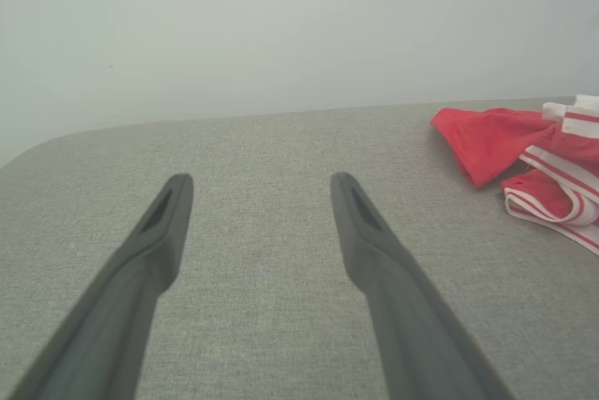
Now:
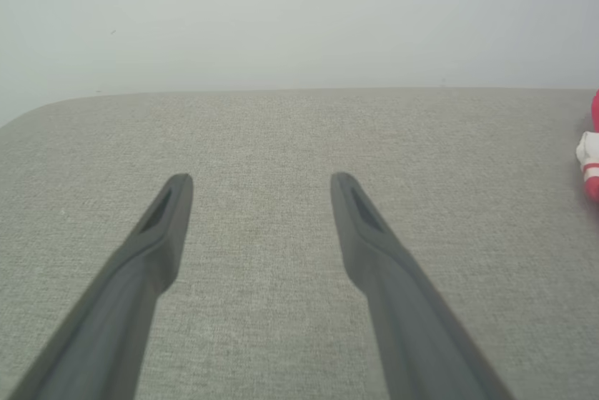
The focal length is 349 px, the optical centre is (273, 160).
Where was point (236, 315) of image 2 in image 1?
[243, 336]
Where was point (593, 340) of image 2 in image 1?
[582, 339]
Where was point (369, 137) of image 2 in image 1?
[361, 157]
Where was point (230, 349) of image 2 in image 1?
[240, 369]
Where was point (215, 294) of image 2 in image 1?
[223, 317]
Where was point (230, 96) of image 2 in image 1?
[226, 123]
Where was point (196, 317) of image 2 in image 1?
[206, 340]
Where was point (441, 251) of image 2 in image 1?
[434, 263]
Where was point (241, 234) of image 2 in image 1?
[244, 258]
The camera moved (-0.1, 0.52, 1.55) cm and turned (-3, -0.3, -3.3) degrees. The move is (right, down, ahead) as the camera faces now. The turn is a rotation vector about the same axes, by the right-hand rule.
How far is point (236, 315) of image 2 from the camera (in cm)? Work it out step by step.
Match in image 1: (243, 336)
Lens distortion: small
With the camera's turn undone = (243, 336) rotated by (3, 0.3, 3.3) degrees = (236, 312)
Shift in y = 312 - 315 = -3 px, too small to triangulate
Depth by eye ~ 19.7 cm
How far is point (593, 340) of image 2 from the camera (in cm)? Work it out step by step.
Match in image 1: (582, 339)
Lens distortion: too large to triangulate
Depth by eye ~ 17.6 cm
